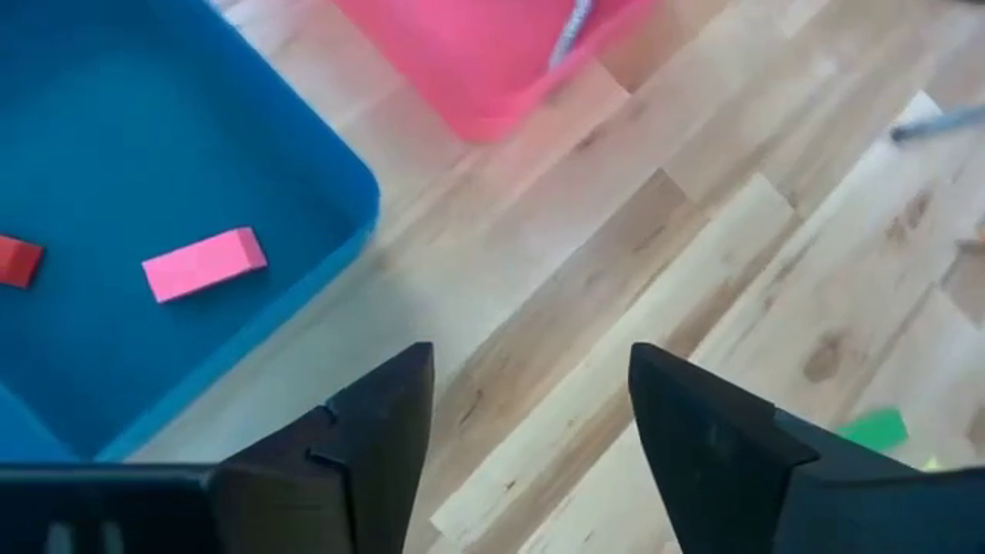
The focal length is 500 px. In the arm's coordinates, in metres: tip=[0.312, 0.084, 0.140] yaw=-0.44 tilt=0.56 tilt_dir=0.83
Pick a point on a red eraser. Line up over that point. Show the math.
Red eraser: pixel (19, 253)
Spot straight below the gripper: (464, 371)
Offset right in the picture ~ -0.203 m
Offset up in the picture ~ 0.054 m
Picture right, in the arm's axes = (cos(yaw), sin(yaw)) = (cos(-0.44), sin(-0.44)) = (0.905, -0.426)
Picture up, in the arm's axes = (-sin(yaw), cos(yaw)) = (0.426, 0.905)
Move = offset right * picture right + offset up * picture up = -0.203 * (0.905, -0.426) + 0.054 * (0.426, 0.905) = (-0.161, 0.135) m
Target = tip + move = (0.312, 0.084) + (-0.161, 0.135) = (0.151, 0.219) m
Distance to move = sqrt((-0.161)**2 + 0.135**2) = 0.210 m
Lined up before the move (within 0.02 m)? 0.210 >= 0.02, so no
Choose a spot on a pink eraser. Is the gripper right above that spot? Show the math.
Pink eraser: pixel (213, 260)
Spot straight below the gripper: (464, 371)
Offset right in the picture ~ -0.122 m
Offset up in the picture ~ 0.052 m
Picture right, in the arm's axes = (cos(yaw), sin(yaw)) = (cos(-0.44), sin(-0.44)) = (0.905, -0.426)
Picture up, in the arm's axes = (-sin(yaw), cos(yaw)) = (0.426, 0.905)
Move = offset right * picture right + offset up * picture up = -0.122 * (0.905, -0.426) + 0.052 * (0.426, 0.905) = (-0.088, 0.099) m
Target = tip + move = (0.312, 0.084) + (-0.088, 0.099) = (0.224, 0.183) m
Distance to move = sqrt((-0.088)**2 + 0.099**2) = 0.132 m
Lined up (within 0.02 m)? 0.132 >= 0.02, so no
